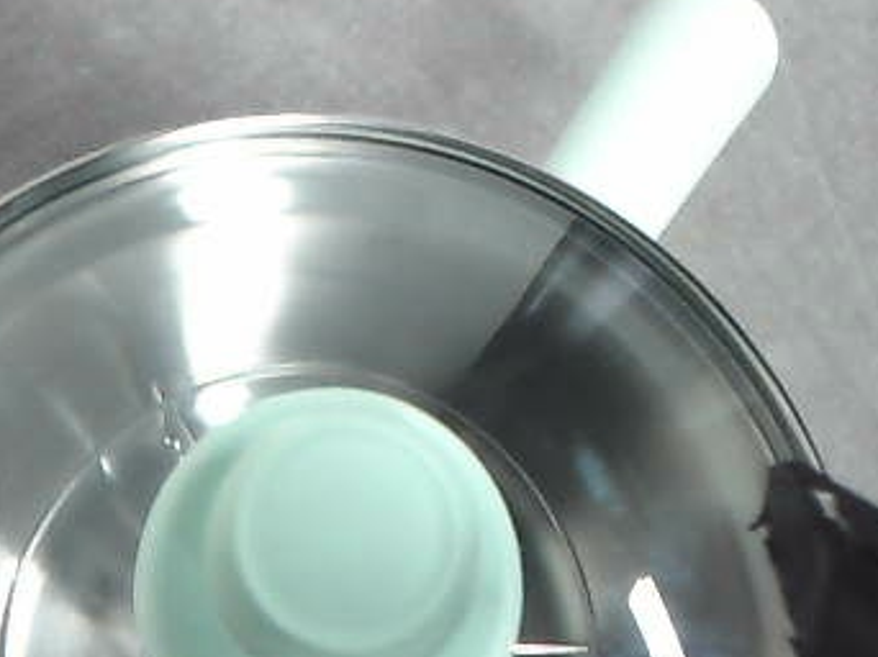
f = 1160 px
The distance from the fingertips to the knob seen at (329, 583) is 12 mm.
